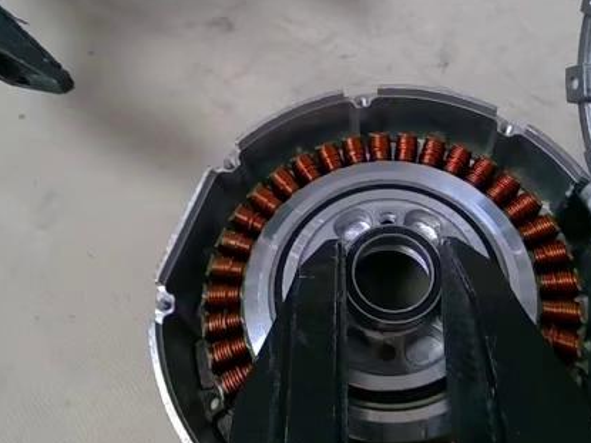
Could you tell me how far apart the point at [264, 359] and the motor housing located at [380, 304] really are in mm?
Close to 32 millimeters.
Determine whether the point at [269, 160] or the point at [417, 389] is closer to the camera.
the point at [417, 389]
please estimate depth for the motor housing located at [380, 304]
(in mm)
Estimated at 99 millimeters.
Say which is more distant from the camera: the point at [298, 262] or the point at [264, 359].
The point at [298, 262], it's more distant.
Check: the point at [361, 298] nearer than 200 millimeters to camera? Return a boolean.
True
